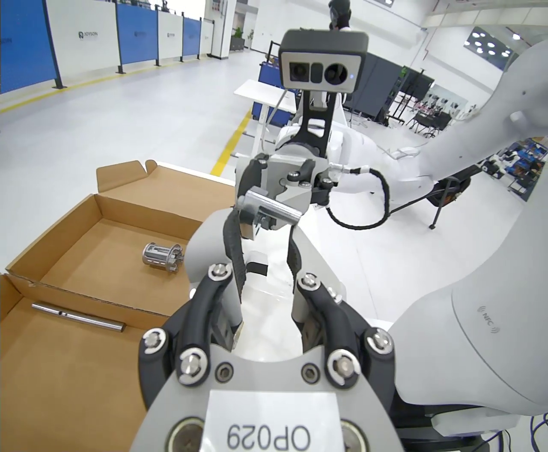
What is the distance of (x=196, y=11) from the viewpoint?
4571 millimetres

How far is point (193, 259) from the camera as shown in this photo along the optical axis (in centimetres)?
10.5

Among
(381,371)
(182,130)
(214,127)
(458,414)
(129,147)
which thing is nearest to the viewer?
(381,371)

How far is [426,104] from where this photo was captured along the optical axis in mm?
4939

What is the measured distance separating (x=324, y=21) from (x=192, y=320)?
748.0 cm

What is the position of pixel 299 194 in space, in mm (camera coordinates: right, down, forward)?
(24, -25, 145)

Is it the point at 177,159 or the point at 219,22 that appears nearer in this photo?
the point at 177,159

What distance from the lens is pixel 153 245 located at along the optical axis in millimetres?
400

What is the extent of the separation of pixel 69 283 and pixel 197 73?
5413 mm

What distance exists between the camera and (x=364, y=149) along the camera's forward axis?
339mm

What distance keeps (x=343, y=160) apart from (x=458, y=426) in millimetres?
467

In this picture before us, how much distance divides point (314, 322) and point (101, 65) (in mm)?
4533

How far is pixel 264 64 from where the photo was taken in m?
2.72

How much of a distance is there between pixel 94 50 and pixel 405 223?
4.74m

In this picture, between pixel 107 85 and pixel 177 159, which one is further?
pixel 107 85

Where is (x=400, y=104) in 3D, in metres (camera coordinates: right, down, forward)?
(3.466, -3.261, 5.068)

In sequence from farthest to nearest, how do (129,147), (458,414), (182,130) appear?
1. (182,130)
2. (129,147)
3. (458,414)

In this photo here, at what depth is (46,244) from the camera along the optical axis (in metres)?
0.34

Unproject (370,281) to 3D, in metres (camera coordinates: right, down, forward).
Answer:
(0.771, 0.369, 1.497)

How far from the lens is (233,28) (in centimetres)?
550.8

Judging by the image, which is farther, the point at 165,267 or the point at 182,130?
the point at 182,130

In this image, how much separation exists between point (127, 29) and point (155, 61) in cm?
115.4

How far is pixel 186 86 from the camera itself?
3567 mm
